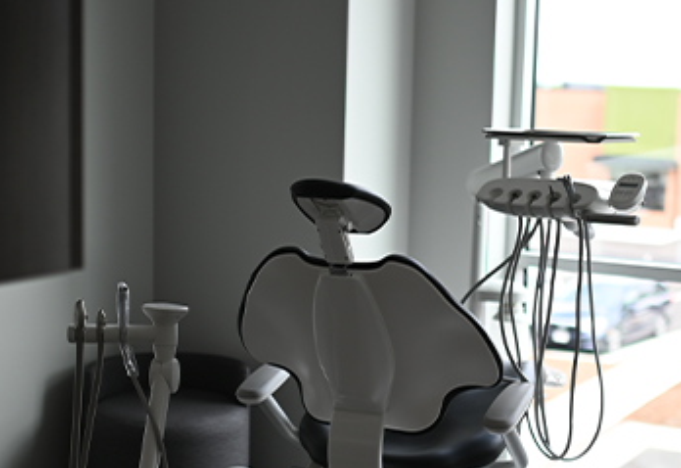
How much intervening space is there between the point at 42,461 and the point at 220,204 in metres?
1.70

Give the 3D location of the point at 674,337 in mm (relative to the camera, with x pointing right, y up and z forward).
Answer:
(1123, -347, 3942)

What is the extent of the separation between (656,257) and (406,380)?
5.72 ft

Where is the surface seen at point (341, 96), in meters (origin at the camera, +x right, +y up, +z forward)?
(0.00, 0.43, 3.79)

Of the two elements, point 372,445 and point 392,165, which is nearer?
point 372,445

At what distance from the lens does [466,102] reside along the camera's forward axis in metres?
4.06

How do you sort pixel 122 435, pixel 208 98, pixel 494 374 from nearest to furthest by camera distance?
pixel 494 374
pixel 122 435
pixel 208 98

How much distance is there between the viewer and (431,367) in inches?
96.9

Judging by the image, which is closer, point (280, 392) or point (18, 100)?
point (18, 100)

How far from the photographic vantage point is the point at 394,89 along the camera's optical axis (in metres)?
4.05

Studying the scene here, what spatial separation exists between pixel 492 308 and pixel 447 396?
1616 mm

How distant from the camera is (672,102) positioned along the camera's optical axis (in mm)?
3896

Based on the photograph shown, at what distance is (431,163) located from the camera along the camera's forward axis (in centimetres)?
415

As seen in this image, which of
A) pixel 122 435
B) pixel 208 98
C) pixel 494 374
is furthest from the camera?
pixel 208 98

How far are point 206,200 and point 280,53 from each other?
548 millimetres

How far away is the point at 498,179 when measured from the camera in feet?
9.70

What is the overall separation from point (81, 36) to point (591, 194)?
240 cm

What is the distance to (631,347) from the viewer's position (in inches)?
159

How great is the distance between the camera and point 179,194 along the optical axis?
4.08 m

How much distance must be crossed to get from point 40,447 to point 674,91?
2.50m

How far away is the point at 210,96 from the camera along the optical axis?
4021 millimetres

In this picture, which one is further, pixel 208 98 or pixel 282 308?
pixel 208 98

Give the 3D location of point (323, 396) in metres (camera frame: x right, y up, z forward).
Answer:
(-0.04, -0.36, 2.64)
